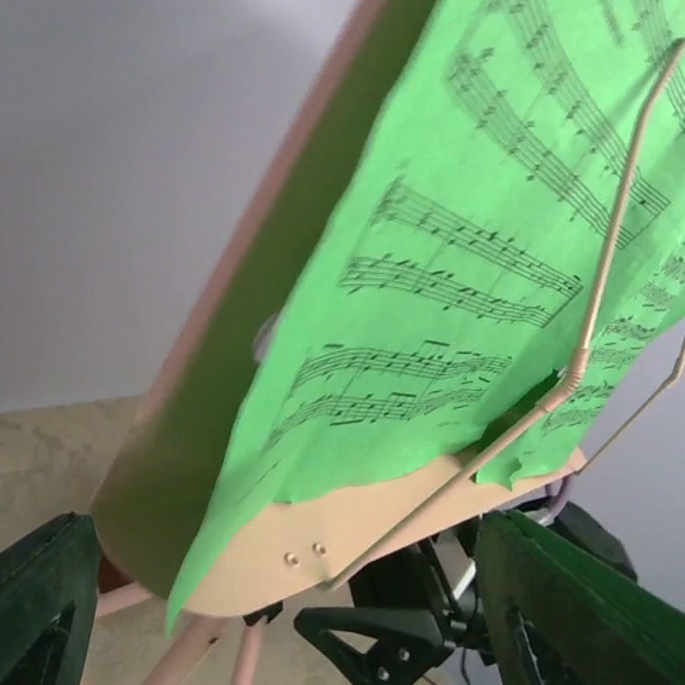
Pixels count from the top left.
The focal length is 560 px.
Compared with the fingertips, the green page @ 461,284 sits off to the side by 0.054m right.
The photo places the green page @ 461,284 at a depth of 0.170m.
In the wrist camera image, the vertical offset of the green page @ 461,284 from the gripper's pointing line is 0.015m up.
